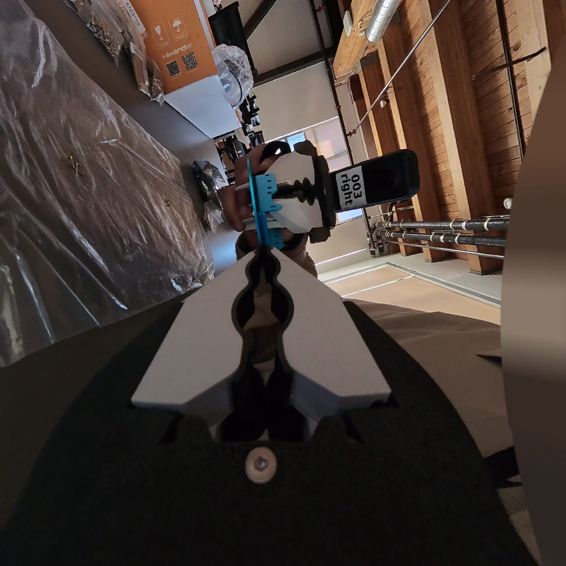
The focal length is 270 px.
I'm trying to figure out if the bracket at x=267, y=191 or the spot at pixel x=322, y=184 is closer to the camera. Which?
bracket at x=267, y=191

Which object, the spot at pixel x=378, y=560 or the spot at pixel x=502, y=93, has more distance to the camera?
spot at pixel x=502, y=93

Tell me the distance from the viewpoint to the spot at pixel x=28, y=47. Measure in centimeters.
13.3

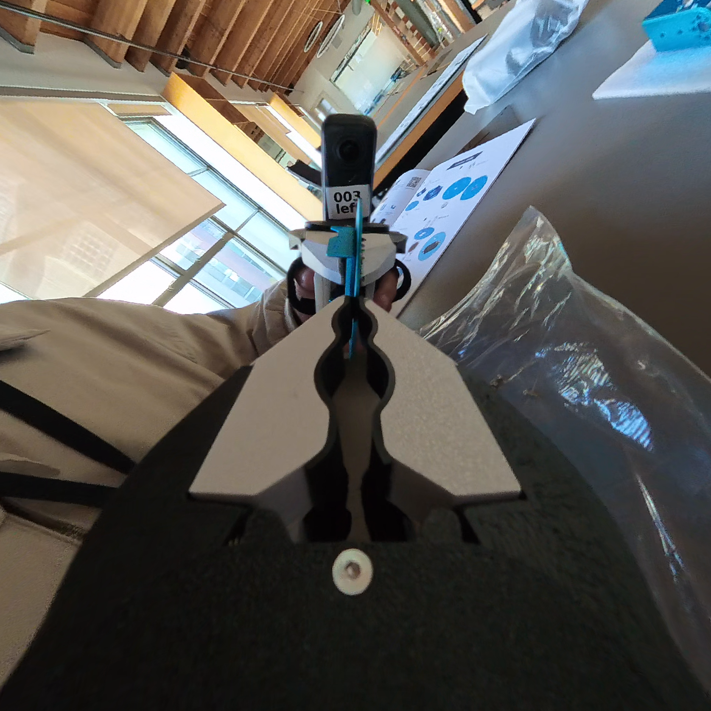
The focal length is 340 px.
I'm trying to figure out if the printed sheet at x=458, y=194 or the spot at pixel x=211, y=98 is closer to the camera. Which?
printed sheet at x=458, y=194

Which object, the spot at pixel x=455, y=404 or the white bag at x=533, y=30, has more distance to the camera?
white bag at x=533, y=30

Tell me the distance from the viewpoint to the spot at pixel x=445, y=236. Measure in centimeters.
36.1

